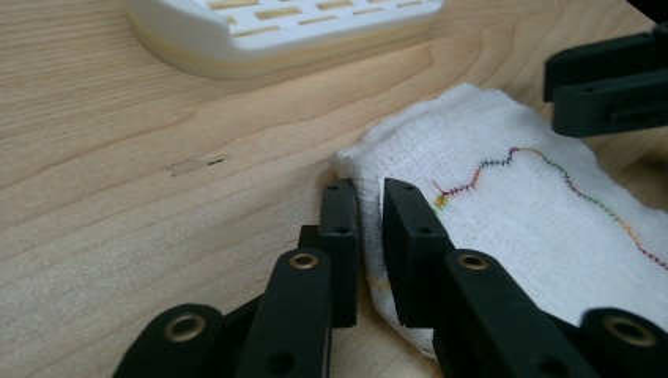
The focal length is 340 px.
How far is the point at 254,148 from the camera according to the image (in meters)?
0.120

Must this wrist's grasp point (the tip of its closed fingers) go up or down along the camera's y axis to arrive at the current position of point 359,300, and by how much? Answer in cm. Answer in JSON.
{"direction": "down", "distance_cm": 2.2}

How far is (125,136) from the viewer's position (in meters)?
0.108

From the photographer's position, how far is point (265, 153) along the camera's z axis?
121mm

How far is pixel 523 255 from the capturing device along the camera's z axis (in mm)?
107

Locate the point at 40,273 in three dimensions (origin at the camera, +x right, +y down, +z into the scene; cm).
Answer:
(-7.2, 2.1, 8.3)

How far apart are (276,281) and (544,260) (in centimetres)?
9.0

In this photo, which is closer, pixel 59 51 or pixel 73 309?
pixel 73 309

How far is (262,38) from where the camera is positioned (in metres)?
0.128

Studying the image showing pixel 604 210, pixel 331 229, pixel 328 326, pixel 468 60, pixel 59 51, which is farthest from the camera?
pixel 468 60

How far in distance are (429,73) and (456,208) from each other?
9.6 cm

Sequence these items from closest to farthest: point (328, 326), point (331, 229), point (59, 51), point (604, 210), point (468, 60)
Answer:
point (328, 326) < point (331, 229) < point (59, 51) < point (604, 210) < point (468, 60)

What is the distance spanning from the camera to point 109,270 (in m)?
0.088

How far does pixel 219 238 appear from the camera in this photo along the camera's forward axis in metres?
0.101

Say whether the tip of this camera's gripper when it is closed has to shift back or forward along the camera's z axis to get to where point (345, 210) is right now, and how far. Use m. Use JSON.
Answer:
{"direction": "back", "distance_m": 0.028}

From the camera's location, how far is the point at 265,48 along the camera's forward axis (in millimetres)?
128

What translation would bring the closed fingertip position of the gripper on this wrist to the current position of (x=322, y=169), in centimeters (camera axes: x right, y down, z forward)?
(-1.4, -1.5, 1.1)

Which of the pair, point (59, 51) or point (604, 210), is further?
point (604, 210)

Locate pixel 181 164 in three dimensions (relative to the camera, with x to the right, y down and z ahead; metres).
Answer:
(-0.049, -0.008, 0.109)

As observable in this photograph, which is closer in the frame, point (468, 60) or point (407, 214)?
point (407, 214)

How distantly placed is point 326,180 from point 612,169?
6.74 inches

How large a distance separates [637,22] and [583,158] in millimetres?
282

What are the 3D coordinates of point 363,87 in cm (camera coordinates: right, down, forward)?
(1.3, -4.6, 15.5)

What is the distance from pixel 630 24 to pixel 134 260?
1.446ft

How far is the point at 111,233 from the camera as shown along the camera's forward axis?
0.092 m

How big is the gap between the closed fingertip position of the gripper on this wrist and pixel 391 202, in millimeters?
25

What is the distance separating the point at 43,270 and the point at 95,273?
11mm
